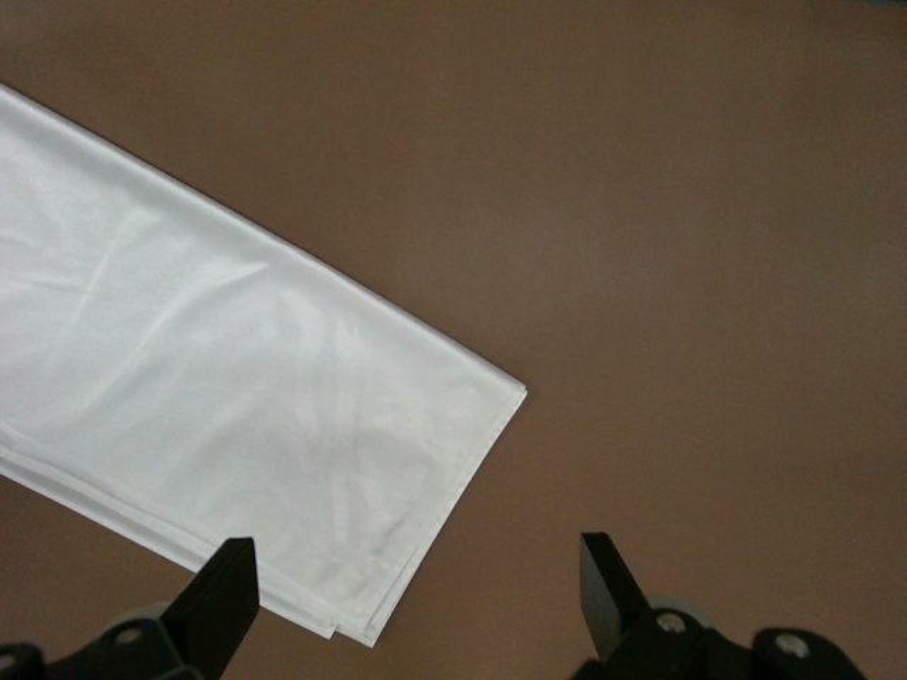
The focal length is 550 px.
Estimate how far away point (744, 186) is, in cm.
60.2
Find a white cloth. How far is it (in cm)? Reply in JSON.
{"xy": [206, 388], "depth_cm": 58.2}
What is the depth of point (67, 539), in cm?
57.9
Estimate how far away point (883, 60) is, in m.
0.60
